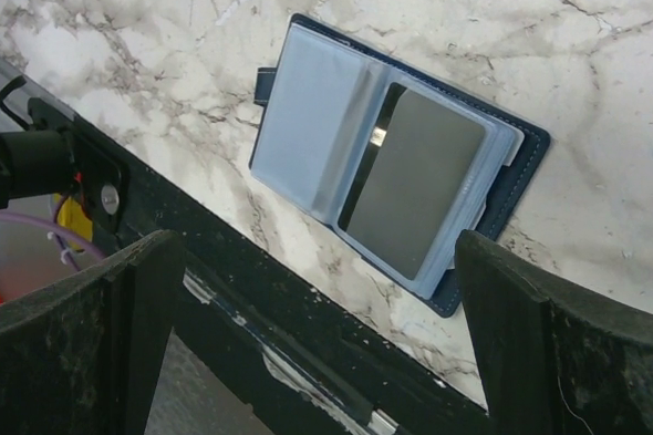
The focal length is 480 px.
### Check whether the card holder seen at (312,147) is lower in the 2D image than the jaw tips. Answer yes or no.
no

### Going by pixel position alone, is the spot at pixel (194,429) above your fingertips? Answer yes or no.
no

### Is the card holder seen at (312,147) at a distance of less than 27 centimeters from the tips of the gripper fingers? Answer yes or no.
yes

